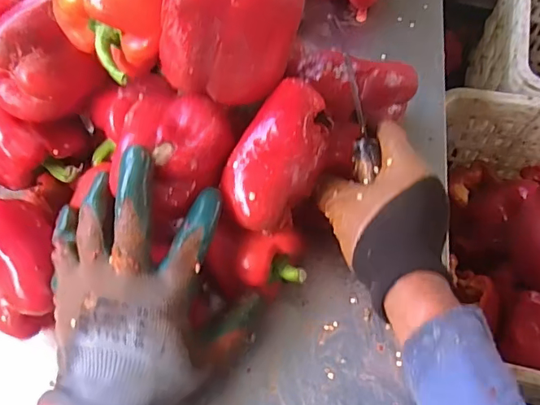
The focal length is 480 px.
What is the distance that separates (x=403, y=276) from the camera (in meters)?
0.332

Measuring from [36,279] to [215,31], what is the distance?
22.6 cm

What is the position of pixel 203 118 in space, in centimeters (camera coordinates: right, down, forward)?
(-5.0, -6.4, 36.0)

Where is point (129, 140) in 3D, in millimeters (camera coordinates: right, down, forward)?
(-103, -46, 349)

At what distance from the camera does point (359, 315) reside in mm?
410

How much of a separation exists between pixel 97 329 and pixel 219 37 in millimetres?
214

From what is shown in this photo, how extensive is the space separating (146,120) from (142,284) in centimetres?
12.4

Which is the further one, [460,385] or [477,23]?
[477,23]

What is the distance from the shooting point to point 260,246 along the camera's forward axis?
0.364 m

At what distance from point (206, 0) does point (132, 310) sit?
211 mm

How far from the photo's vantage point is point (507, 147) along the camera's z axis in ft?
2.294

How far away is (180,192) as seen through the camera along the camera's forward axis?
346mm

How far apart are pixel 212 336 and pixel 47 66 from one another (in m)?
0.242

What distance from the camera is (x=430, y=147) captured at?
0.481 m

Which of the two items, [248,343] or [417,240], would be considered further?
[248,343]

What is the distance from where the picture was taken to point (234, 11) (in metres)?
0.319

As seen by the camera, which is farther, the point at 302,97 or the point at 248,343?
the point at 248,343

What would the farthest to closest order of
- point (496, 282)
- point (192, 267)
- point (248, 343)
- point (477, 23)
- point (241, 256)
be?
point (477, 23) > point (496, 282) > point (248, 343) > point (241, 256) > point (192, 267)

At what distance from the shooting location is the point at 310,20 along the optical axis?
1.838ft

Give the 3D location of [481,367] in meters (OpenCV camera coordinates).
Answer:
(0.127, 0.099, 0.288)

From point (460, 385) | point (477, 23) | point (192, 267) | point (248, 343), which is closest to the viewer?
point (460, 385)

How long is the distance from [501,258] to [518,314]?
7.4 cm

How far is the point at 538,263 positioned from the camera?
0.576 m
